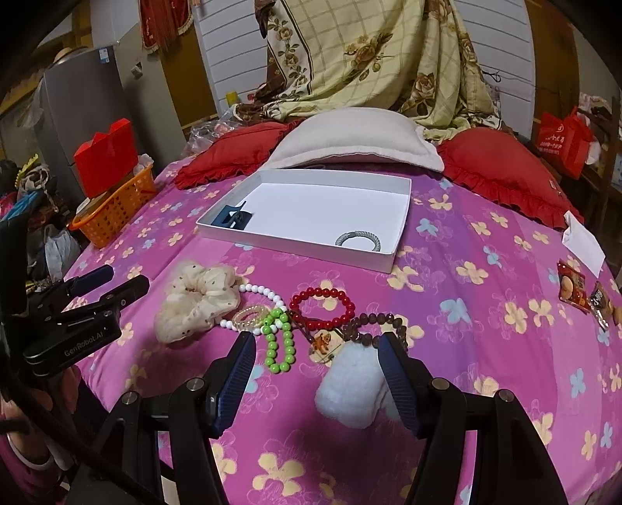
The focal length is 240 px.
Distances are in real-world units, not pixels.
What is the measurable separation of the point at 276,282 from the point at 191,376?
0.16 metres

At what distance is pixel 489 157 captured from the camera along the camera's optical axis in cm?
37.3

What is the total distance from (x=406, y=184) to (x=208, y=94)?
4.501ft

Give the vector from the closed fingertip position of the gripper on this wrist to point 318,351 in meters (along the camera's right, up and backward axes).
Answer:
(0.004, -0.040, -0.100)

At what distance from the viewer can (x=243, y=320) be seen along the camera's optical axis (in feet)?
0.89

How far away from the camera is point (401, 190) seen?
401mm

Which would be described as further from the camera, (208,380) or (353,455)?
(353,455)

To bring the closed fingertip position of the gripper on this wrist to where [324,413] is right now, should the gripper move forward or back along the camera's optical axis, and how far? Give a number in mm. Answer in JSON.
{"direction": "forward", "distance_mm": 46}

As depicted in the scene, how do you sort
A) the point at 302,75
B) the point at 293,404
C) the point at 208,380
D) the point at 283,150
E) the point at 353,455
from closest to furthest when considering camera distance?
the point at 208,380 < the point at 353,455 < the point at 293,404 < the point at 283,150 < the point at 302,75

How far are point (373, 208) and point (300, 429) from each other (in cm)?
34.3

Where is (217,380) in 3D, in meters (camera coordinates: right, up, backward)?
(-0.035, -0.039, -0.076)

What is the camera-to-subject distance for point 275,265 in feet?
1.08

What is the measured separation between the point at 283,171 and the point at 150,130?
5.423ft

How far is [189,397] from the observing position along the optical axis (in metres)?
0.07

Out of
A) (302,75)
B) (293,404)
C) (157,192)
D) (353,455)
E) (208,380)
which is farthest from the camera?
(302,75)

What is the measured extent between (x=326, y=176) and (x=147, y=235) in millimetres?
442

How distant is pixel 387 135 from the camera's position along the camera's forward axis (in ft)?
1.45

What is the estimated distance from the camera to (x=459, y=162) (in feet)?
1.39

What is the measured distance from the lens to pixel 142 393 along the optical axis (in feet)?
0.70

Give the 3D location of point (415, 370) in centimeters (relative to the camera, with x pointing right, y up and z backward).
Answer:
(3.9, -3.7, -8.0)

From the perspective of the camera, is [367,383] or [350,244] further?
[350,244]

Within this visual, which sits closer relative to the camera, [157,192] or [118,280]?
[118,280]

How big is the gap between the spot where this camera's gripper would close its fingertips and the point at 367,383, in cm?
7.7

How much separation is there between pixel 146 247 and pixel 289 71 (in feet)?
3.26

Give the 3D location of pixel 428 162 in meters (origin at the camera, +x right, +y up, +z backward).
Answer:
(0.238, 0.233, -0.418)

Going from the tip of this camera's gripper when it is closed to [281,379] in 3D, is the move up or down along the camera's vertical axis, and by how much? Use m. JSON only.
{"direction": "down", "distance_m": 0.066}

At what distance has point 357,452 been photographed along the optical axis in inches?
6.29
